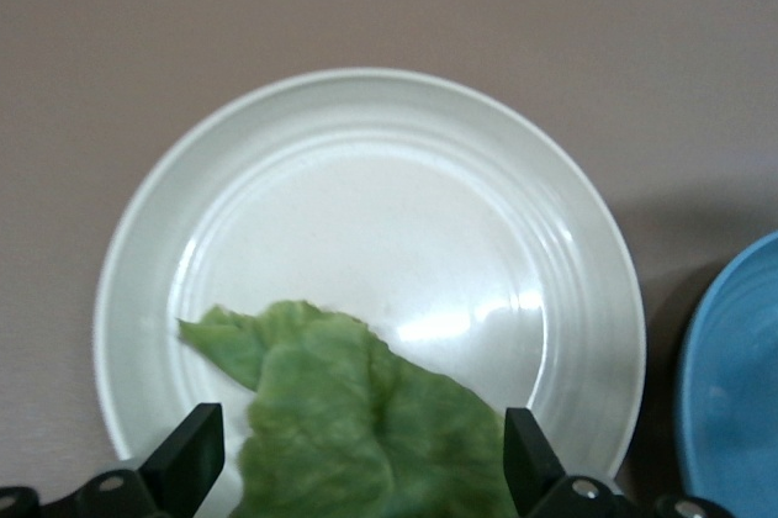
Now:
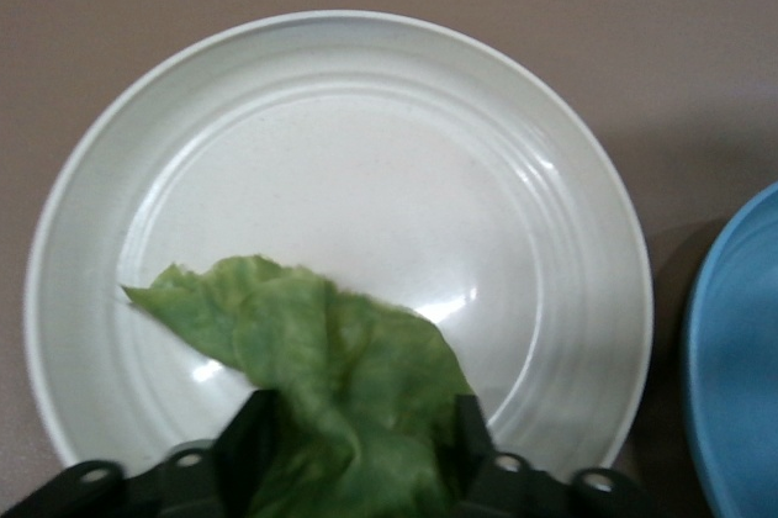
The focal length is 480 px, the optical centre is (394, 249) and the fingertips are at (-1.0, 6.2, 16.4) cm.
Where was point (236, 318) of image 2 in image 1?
[282, 355]
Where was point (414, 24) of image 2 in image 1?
[444, 85]
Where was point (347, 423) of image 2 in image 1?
[384, 451]
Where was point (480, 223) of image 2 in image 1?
[494, 268]
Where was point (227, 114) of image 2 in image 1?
[272, 155]
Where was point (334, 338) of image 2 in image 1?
[370, 375]
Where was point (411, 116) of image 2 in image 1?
[436, 166]
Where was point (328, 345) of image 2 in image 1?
[369, 382]
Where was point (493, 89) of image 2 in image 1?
[513, 147]
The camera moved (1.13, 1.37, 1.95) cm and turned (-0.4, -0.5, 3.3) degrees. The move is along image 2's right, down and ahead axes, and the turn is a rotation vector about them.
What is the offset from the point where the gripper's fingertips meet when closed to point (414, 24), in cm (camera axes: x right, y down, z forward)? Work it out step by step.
Same point in image 1: (444, 85)
Lens distortion: small
With the camera's turn undone = (444, 85) rotated by (0.4, 0.5, -3.3) degrees = (439, 78)
Shift in y = 78 - 24 = 54 px
Pixels from centre = 78 - 249 = -171 px
Depth = (focal length * move down - pixels from centre * move ahead) / shift = (480 * 1.37 - (-171) * 1.95) / 54 = (657.6 - (-333.45)) / 54 = 991.05 / 54 = 18.4 cm
Right of the camera = (x - centre x) * depth / focal length = (414 - 394) * 18.4 / 480 = 0.8 cm
Down from the camera = (y - centre y) * depth / focal length = (24 - 249) * 18.4 / 480 = -8.6 cm
From the fingertips = (right, down, depth) - fingertips = (0.8, -8.6, 18.4) - (-1.0, 6.2, 16.4) = (1.8, -14.8, 2.0) cm
Between the fingers? no
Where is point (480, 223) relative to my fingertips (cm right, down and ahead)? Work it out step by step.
Same point in image 1: (494, 268)
Lens distortion: small
With the camera's turn undone = (494, 268) rotated by (0.4, 0.5, -3.3) degrees = (499, 259)
Shift in y = 259 - 223 = 36 px
Pixels from centre = 259 - 249 = 10 px
Depth = (focal length * move down - pixels from centre * move ahead) / shift = (480 * 1.37 - 10 * 1.95) / 36 = (657.6 - 19.5) / 36 = 638.1 / 36 = 17.7 cm
Right of the camera = (x - centre x) * depth / focal length = (480 - 394) * 17.7 / 480 = 3.2 cm
Down from the camera = (y - centre y) * depth / focal length = (223 - 249) * 17.7 / 480 = -1.0 cm
From the fingertips = (right, down, depth) - fingertips = (3.2, -1.0, 17.7) - (-1.0, 6.2, 16.4) = (4.2, -7.2, 1.3) cm
Between the fingers? no
